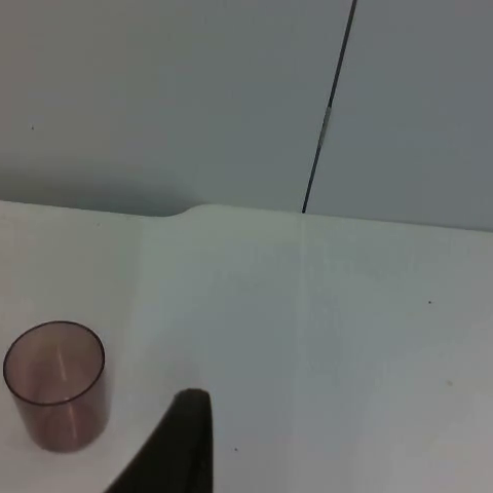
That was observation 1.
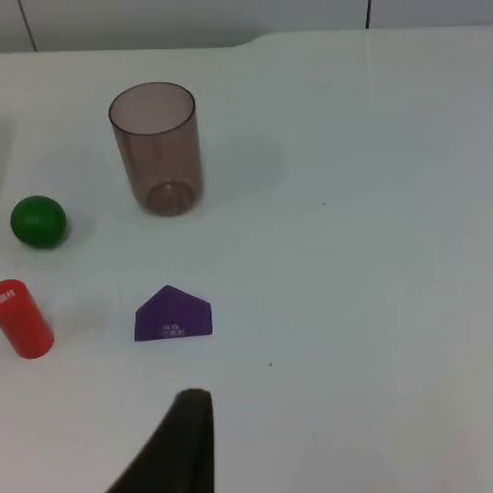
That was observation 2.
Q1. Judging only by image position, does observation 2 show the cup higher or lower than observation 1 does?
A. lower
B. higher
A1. B

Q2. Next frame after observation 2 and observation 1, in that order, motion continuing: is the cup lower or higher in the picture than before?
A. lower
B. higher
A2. A

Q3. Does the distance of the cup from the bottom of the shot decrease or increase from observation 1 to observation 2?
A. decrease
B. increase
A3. B

